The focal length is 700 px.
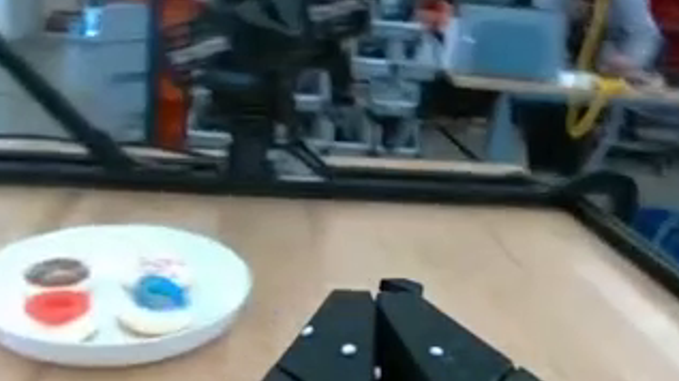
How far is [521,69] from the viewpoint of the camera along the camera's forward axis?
2203 mm

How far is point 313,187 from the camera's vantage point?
76.3 cm

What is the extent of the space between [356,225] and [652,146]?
3.475 meters

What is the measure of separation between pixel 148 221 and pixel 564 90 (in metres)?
1.795

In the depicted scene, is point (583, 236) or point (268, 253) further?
point (583, 236)

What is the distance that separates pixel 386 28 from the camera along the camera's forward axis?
91.95 inches

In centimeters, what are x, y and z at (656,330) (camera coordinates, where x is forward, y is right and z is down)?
(54.0, 24.0, 10.7)

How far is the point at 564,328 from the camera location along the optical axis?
0.529m

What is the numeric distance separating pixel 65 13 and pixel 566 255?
13.905 feet

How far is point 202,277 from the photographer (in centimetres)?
50.5

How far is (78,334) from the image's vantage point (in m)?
0.419

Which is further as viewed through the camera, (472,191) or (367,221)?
(472,191)

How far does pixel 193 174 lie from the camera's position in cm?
74.8

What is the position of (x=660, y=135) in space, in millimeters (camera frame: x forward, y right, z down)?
(3735, 1682, -288)

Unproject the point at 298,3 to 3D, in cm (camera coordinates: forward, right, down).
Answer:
(58.0, -3.5, -15.7)

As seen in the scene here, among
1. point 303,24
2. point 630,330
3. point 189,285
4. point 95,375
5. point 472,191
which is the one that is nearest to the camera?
point 95,375

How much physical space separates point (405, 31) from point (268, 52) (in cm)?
184.2

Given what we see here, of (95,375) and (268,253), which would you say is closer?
(95,375)

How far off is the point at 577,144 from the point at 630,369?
83.96 inches

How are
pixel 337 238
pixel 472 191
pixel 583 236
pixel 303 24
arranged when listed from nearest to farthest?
pixel 303 24, pixel 337 238, pixel 583 236, pixel 472 191

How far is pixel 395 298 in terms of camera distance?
3.91 inches

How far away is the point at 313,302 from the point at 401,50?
6.266 ft

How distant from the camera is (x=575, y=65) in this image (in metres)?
2.462
